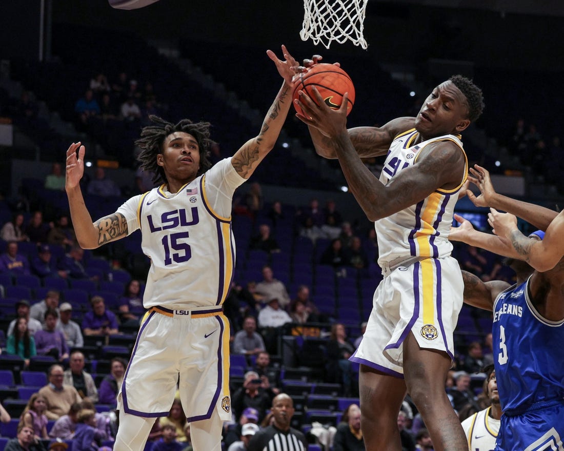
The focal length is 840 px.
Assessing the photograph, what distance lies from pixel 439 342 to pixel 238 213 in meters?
13.4

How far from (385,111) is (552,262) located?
19115 mm

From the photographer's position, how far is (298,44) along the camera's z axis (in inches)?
950

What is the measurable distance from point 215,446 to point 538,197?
737 inches

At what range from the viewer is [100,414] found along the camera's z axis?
9.73 m

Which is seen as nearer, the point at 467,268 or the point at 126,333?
the point at 126,333

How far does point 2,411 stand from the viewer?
30.7 feet

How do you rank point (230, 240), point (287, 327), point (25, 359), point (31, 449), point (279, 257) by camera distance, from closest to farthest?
point (230, 240)
point (31, 449)
point (25, 359)
point (287, 327)
point (279, 257)

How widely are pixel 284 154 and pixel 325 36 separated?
53.2 ft

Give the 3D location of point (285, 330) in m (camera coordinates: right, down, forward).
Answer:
(0.06, 1.69, 13.59)

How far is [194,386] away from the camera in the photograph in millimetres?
4992

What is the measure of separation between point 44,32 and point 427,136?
18.1 m

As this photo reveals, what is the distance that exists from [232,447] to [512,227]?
18.3ft

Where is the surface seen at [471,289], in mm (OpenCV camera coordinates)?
(1148, 385, 5117)

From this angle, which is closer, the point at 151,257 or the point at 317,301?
the point at 151,257

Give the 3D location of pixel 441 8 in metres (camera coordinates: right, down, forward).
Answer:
(4.82, -6.54, 25.48)

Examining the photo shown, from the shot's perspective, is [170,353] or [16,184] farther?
[16,184]

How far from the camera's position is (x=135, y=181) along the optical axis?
58.9 feet

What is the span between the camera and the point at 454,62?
24.9m

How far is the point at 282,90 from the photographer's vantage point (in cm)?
491

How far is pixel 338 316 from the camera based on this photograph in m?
15.3

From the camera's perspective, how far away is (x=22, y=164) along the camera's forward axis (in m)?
17.8

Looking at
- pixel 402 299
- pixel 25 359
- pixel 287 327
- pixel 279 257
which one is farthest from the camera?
pixel 279 257
